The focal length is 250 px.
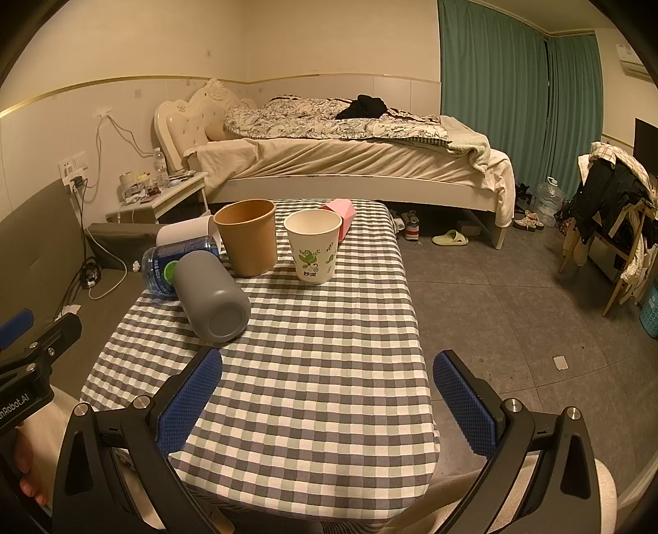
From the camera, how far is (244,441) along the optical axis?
0.169 metres

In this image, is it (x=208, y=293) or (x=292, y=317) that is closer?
(x=208, y=293)

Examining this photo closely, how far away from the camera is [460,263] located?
4.096 feet

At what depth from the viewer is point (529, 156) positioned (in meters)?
2.146

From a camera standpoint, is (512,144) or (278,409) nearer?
(278,409)

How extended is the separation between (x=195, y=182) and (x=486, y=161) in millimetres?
1551

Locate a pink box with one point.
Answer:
[343, 213]

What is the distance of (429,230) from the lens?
5.023 ft

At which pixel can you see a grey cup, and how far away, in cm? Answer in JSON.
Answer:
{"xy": [211, 302], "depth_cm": 22.4}

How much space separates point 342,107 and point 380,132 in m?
0.719

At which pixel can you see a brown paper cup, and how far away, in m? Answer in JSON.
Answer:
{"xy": [248, 237], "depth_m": 0.311}

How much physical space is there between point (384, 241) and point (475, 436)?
14.69 inches

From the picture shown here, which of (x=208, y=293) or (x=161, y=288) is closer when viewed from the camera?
(x=208, y=293)

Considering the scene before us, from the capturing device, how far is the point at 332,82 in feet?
6.825

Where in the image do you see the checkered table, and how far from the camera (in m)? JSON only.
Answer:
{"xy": [320, 369], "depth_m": 0.230}

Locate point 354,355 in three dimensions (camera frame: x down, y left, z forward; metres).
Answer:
(0.079, -0.025, 0.242)

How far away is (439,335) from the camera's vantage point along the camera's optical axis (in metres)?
0.871

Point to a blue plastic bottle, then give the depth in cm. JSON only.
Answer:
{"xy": [172, 263], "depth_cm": 28.8}

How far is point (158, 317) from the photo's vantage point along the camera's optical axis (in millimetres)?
282

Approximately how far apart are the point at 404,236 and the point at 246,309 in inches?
53.32

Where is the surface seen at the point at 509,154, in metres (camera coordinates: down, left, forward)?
(-1.462, -2.171, 2.216)

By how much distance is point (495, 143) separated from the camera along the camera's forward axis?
2.201 meters
